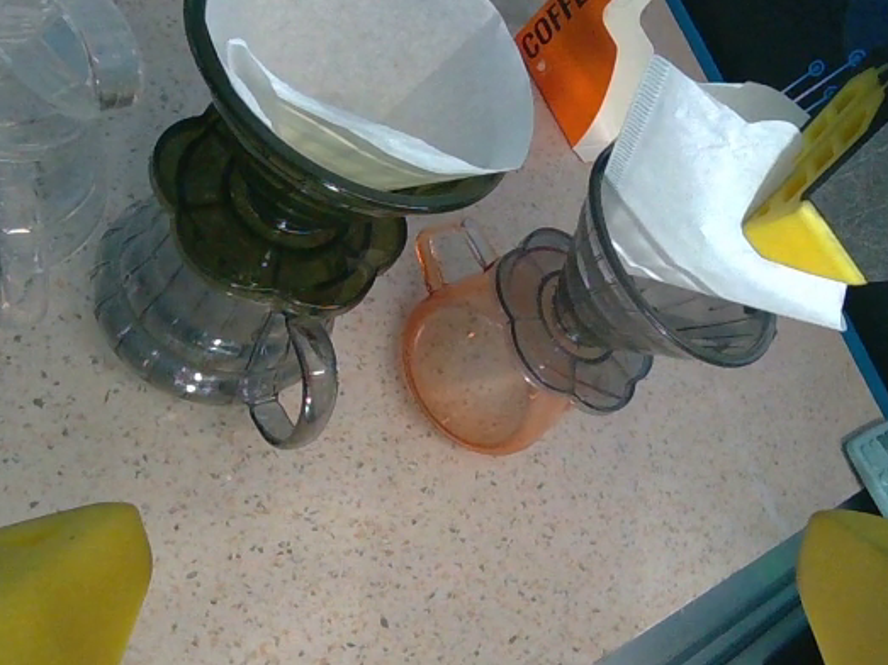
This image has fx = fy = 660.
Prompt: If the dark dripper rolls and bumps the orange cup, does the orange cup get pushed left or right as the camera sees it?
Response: right

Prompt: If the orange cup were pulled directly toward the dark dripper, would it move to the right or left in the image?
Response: left

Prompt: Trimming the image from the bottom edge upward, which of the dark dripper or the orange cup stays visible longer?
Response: the dark dripper

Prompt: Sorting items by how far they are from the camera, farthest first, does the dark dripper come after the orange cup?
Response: yes

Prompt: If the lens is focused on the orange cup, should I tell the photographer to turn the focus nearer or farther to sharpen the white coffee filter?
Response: nearer

